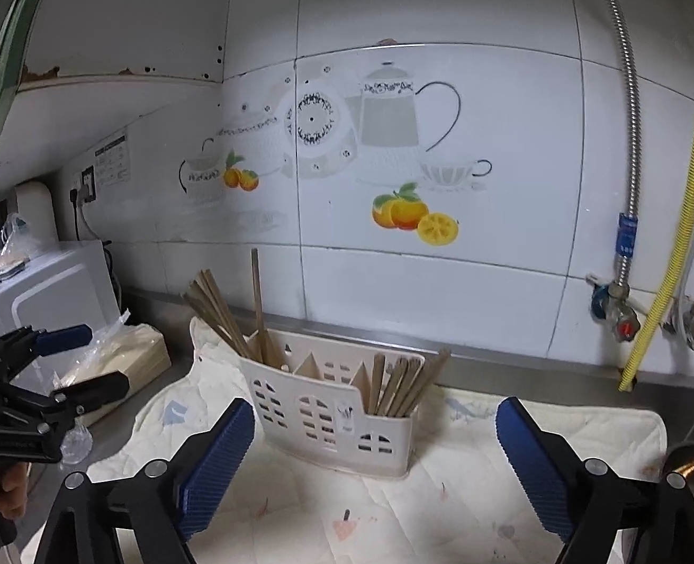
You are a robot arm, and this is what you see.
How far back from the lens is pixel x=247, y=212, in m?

Roughly 0.44 m from the viewpoint.

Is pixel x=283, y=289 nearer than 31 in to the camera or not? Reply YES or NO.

YES

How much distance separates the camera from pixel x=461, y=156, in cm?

Looks like 31 cm.

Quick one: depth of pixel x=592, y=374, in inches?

About 12 in.

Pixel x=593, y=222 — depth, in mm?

Close to 270 mm.

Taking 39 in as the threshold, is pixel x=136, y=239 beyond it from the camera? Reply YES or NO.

NO

